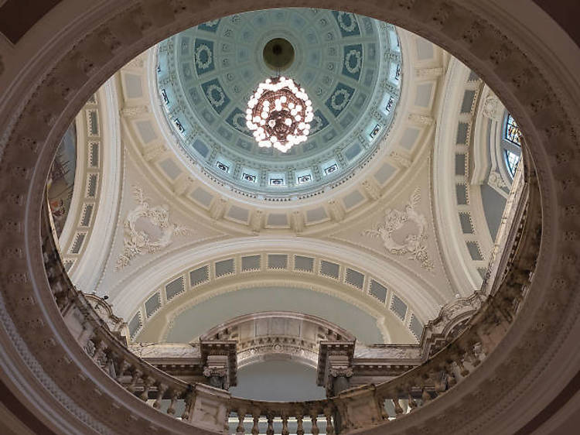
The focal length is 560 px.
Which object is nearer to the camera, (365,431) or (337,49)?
(365,431)

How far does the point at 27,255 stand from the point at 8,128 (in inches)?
64.6

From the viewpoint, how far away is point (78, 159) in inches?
590

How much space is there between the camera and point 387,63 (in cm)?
1931

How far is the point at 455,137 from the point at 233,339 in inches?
351

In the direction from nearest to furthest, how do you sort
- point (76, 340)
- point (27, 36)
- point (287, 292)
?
point (27, 36) < point (76, 340) < point (287, 292)

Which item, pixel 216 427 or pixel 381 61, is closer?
pixel 216 427

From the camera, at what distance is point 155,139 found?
1727cm

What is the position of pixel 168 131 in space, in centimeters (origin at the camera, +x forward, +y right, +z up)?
(1770, -386, 273)

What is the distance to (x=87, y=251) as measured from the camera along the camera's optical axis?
1481 centimetres

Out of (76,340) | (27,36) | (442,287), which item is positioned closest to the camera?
(27,36)

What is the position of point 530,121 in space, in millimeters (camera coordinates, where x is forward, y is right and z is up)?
(6859, 2958, 1182)

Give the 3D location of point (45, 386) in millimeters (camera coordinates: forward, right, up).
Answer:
(7090, -3107, -2145)

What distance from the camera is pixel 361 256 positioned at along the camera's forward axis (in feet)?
57.9

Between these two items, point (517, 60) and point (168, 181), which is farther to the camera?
point (168, 181)

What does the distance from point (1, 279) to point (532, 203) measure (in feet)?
22.7

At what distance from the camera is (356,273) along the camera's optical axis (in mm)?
17531

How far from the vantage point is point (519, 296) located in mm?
7840

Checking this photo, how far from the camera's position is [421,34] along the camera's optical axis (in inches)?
282

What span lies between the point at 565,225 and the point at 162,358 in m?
8.00

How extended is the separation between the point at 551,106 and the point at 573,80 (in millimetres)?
513

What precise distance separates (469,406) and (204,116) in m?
16.0

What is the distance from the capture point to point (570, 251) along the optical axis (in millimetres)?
6973
